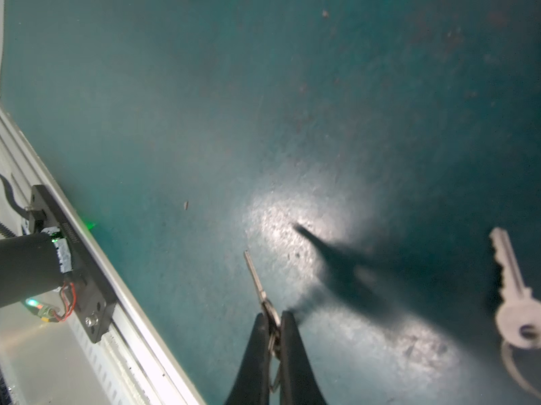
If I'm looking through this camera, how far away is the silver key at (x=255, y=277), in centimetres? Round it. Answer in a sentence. The z-distance from the camera to the silver key at (x=255, y=277) is 14 centimeters.
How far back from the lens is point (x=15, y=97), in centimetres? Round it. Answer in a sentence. The scene depth at point (x=15, y=97) is 33 centimeters.
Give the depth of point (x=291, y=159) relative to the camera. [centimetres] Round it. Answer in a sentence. Point (x=291, y=159) has a depth from the camera of 12 centimeters.
